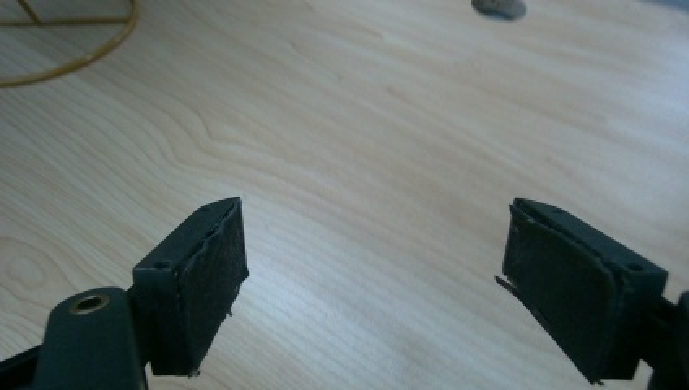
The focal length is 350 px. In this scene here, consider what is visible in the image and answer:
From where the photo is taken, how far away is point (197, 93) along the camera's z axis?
0.268 m

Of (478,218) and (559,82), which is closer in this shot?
(478,218)

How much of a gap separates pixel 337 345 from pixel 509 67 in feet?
0.848

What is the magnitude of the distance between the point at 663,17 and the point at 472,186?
0.995 ft

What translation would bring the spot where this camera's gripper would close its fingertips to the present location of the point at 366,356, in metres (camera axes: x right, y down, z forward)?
(0.002, 0.071, 0.057)

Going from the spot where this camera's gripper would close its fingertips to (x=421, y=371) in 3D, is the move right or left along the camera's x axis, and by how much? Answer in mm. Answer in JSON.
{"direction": "right", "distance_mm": 28}

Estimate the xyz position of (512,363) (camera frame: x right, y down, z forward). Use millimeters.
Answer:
(81, 81, 169)

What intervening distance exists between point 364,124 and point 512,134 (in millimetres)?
106

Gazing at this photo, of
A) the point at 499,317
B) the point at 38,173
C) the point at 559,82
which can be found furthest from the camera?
the point at 559,82

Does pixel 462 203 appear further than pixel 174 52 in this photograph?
No

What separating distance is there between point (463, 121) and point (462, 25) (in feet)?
0.413

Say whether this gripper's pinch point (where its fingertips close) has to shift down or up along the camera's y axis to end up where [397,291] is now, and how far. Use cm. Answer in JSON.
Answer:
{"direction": "down", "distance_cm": 4.5}

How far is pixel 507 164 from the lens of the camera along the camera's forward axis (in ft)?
0.772

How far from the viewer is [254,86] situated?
27.3 centimetres

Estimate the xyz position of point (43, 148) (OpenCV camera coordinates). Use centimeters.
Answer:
(-20.2, -3.1, 23.6)

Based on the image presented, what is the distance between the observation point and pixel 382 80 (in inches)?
11.01

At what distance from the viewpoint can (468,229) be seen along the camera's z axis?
208 mm

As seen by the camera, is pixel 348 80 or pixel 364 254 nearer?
pixel 364 254

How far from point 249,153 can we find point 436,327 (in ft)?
0.513

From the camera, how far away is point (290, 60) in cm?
29.2

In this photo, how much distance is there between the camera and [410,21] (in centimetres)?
32.6

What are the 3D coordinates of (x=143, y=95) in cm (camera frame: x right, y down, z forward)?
(-15.2, -7.6, 26.7)

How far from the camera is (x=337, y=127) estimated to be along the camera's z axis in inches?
9.87

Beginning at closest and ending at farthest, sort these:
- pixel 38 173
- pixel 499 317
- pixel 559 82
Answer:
pixel 499 317, pixel 38 173, pixel 559 82

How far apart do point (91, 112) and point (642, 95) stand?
421 millimetres

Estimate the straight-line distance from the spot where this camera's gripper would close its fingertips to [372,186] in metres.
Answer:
0.112

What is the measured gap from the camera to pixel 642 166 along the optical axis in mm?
237
